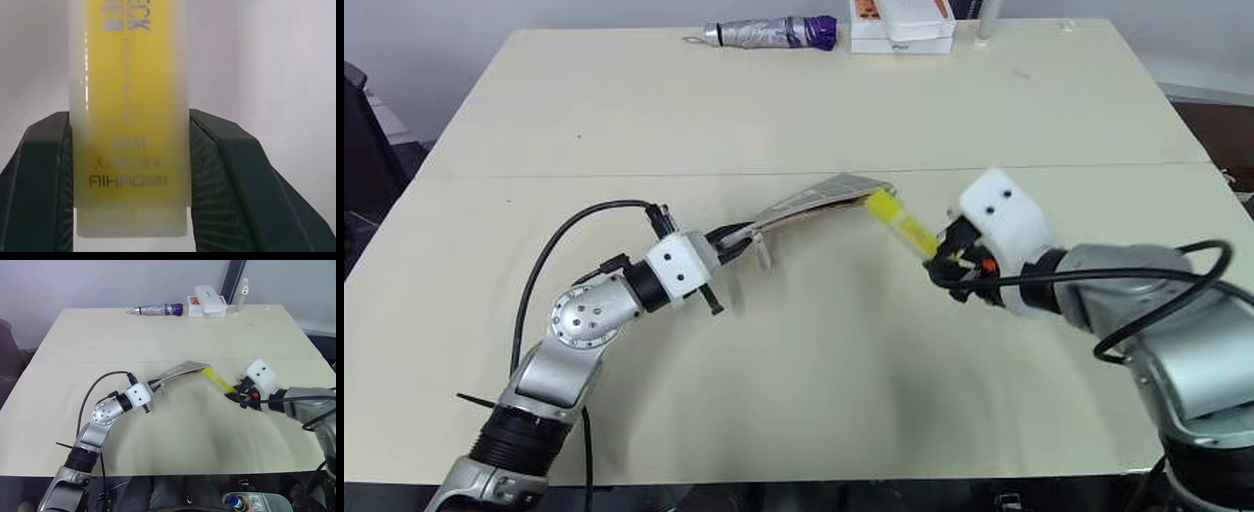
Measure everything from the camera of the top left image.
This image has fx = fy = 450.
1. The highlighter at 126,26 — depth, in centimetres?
Roughly 8.9 centimetres.
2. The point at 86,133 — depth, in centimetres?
Roughly 8.8 centimetres.
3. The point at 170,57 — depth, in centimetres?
Roughly 9.0 centimetres.
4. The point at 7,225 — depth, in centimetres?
Roughly 6.2 centimetres.
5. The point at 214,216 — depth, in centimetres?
Roughly 7.8 centimetres.
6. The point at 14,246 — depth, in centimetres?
Roughly 6.0 centimetres.
